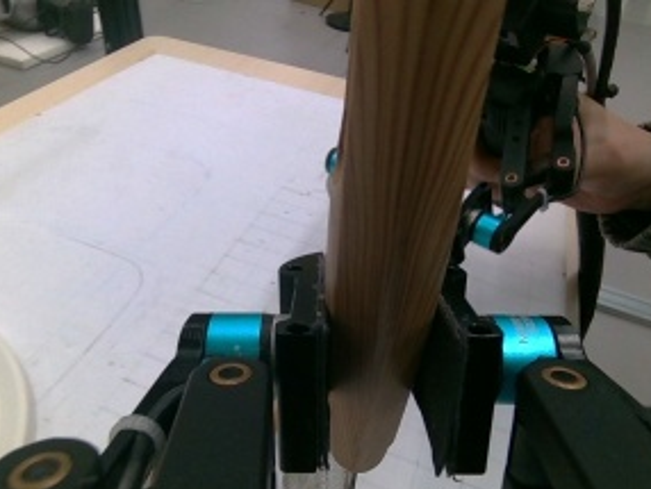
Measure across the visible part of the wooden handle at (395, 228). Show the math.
Physical span ≈ 2.0 cm
Opposite edges: (330, 214), (452, 241)
Span in pixels = √((452 − 330)² + (241 − 214)²) = 125 px
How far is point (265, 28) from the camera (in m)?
2.502
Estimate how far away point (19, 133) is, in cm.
45.2
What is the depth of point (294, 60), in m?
2.229
